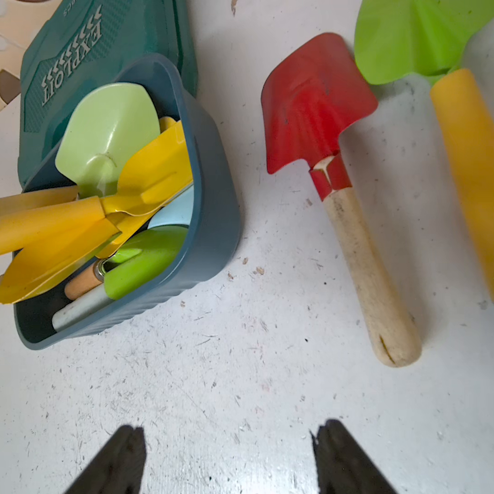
<question>For a robot that picked up the brown wooden handle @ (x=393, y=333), which way would it carry it to reach the red shovel @ (x=317, y=96), left or right in the frame?</question>
<answer>left</answer>
<question>To end up at the yellow shovel @ (x=34, y=272), should the red shovel @ (x=317, y=96) be nudged left or right?</question>
<answer>left</answer>
<question>is the red shovel @ (x=317, y=96) down or up from the yellow shovel @ (x=34, y=272) in the photo? one word answer</question>
<answer>up</answer>
<question>The red shovel @ (x=317, y=96) won't move. To reach it, does the brown wooden handle go up or down in the image?</question>
<answer>up</answer>
